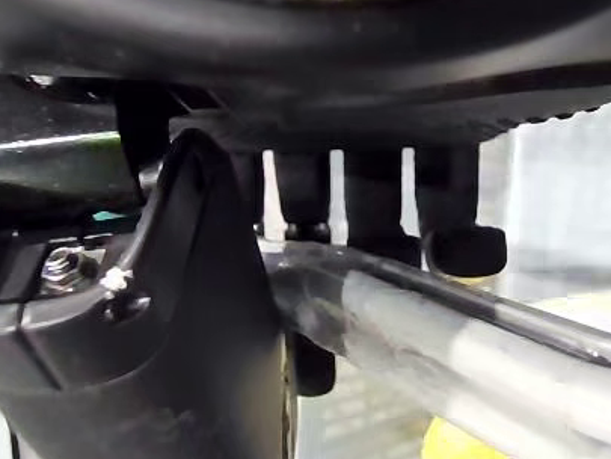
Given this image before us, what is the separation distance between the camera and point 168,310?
0.183ft

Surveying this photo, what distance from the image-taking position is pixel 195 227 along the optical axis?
0.062 metres

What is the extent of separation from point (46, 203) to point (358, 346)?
0.205 feet

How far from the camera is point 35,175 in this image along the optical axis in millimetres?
59

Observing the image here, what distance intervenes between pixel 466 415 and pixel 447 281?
2.4cm

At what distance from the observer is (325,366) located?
0.437 ft

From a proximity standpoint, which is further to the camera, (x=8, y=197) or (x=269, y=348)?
(x=269, y=348)

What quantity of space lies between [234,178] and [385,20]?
0.117ft

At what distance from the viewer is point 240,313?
7.3 centimetres

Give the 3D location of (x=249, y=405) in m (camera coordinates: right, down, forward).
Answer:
(-0.009, 0.029, 0.077)

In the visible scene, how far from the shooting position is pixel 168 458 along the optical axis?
0.217ft

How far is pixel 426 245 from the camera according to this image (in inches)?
5.35

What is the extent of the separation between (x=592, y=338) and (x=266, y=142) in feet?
0.212

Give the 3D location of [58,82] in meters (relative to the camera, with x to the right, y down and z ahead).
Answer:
(-0.033, -0.019, 0.058)

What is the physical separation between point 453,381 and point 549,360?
17 millimetres

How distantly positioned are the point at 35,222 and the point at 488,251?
0.114m

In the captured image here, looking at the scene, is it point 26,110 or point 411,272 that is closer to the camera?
point 26,110

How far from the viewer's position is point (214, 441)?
70 millimetres

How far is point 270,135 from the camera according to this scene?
0.084 metres

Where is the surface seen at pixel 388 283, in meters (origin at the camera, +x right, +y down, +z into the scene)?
(0.016, 0.010, 0.091)
